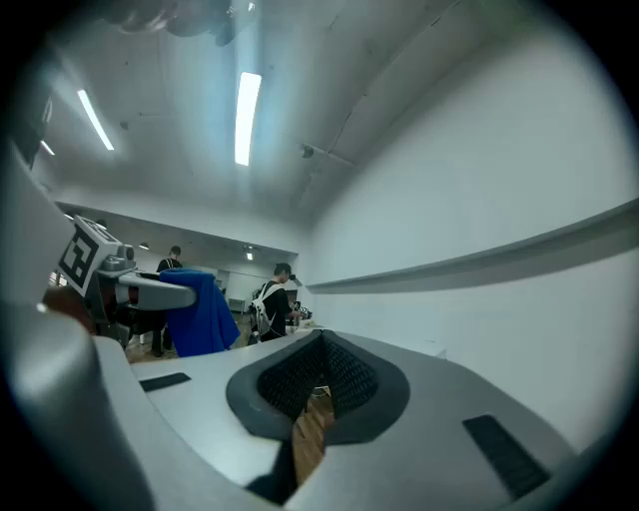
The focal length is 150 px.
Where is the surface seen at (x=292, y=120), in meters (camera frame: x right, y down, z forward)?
(-0.341, -1.553, 1.367)

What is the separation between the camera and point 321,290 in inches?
100.09

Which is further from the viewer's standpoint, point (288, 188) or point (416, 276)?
point (288, 188)

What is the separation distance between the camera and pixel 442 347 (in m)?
0.612

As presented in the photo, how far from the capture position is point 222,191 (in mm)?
2648

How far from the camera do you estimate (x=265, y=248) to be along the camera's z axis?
2934mm

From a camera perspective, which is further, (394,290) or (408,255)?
(394,290)

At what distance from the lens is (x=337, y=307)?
1.969 m

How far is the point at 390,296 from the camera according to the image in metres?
1.227

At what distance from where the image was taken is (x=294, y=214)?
3281 mm

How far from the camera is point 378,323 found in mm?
1272

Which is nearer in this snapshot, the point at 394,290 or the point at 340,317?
the point at 394,290

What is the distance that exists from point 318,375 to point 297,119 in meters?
2.087

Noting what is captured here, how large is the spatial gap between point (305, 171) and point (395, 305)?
224.9 cm

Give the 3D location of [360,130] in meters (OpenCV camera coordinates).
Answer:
(0.460, -1.472, 1.438)

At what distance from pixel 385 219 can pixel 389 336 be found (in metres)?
1.021

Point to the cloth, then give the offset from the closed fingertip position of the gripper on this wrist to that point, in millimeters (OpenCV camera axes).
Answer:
[205,314], offset (-147, 26, 56)

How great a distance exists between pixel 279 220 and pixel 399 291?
2.702 metres
